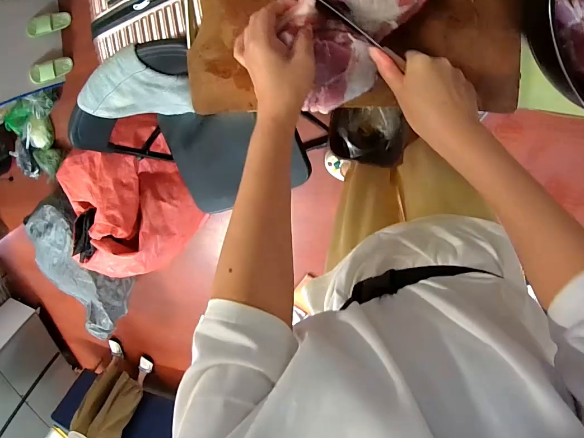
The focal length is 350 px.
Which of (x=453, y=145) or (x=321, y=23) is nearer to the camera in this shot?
(x=453, y=145)

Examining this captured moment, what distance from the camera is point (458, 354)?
0.218 meters

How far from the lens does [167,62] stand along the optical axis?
56.2cm

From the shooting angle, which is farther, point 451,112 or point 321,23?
point 321,23

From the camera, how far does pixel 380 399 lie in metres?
0.188

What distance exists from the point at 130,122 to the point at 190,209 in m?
0.394

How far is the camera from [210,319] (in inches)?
11.51

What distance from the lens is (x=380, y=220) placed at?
0.684 metres

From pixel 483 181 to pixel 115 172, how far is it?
1.093 metres

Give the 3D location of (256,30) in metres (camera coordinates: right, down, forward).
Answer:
(-0.040, -0.187, 0.306)

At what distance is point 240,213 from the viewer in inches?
12.18

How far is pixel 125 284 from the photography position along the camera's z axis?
1.658m

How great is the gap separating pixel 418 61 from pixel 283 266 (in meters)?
0.233

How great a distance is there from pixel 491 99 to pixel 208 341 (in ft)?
1.420

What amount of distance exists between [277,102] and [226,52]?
0.589 feet

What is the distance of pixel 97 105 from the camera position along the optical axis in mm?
614

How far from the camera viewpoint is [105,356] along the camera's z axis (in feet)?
8.987

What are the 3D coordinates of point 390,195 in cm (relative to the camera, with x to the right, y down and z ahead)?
(23.9, -5.8, 81.8)

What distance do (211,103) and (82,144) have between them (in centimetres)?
44.8

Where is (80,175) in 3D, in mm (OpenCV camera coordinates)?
(-833, -168, 1159)
